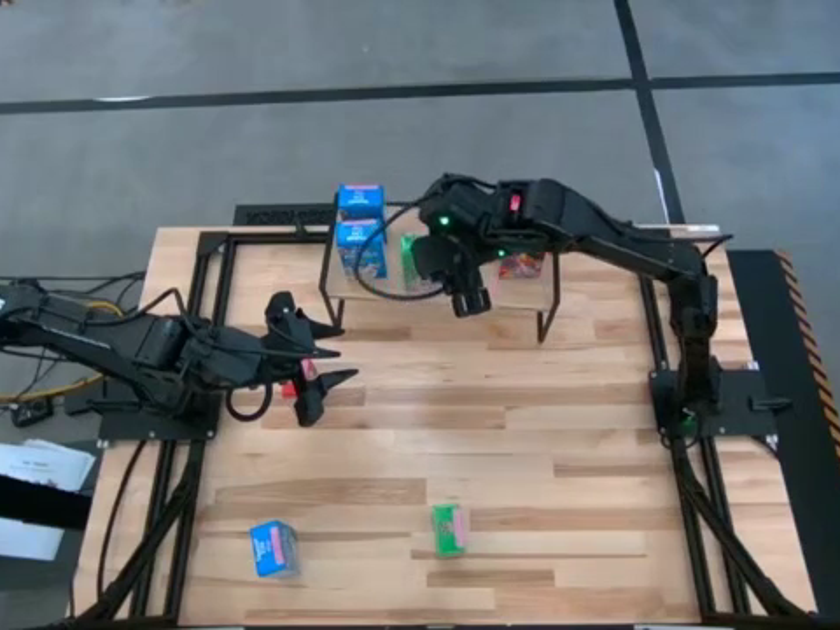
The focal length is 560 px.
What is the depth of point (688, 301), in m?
0.67
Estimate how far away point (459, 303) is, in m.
0.76
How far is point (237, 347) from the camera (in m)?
0.63
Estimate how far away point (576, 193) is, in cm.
63.0
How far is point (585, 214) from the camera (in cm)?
62.5
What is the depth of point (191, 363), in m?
0.65
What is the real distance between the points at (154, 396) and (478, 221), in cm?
58.6
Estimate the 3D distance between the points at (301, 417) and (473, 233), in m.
0.32
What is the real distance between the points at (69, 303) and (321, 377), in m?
0.32
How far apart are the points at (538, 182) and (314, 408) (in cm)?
38.6
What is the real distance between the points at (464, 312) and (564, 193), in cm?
21.4
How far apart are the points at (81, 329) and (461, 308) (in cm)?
46.9
